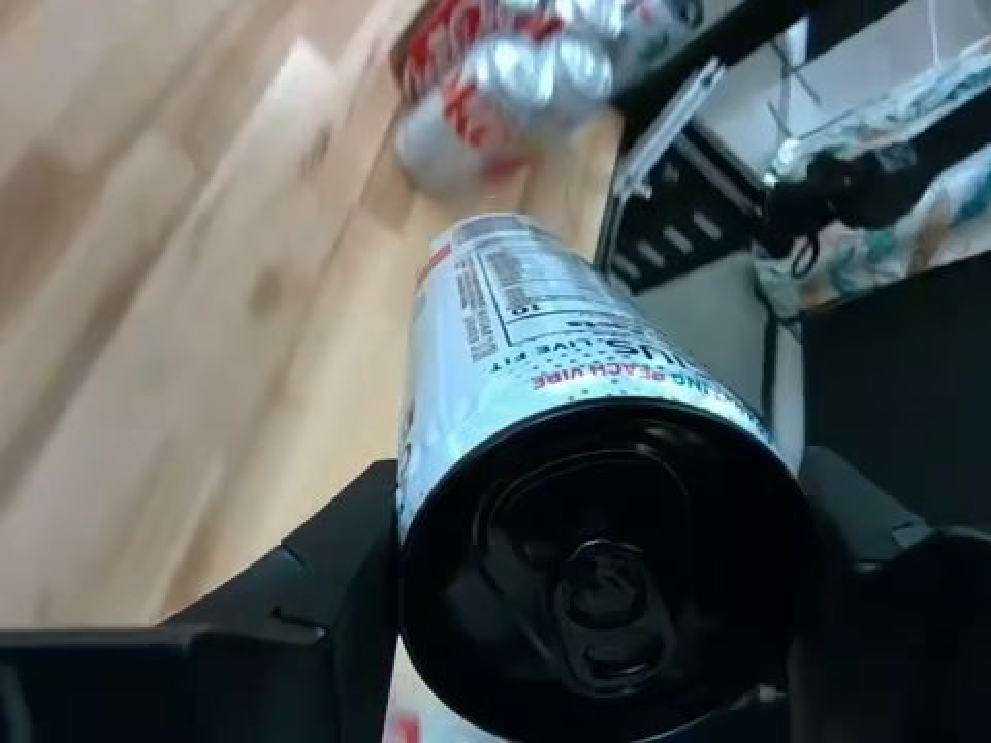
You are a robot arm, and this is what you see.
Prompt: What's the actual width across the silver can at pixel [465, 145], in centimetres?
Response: 12.8 cm

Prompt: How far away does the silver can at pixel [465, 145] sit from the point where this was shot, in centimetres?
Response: 47.9 cm

